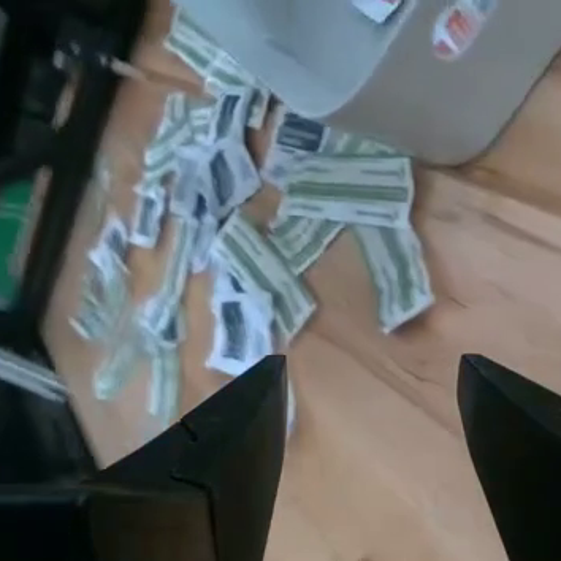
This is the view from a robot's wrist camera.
### How much length does the narrow green-and-white paper strip packet @ (390, 244) have, in cm? Tell me briefly.
Around 4.4 centimetres, longest side.

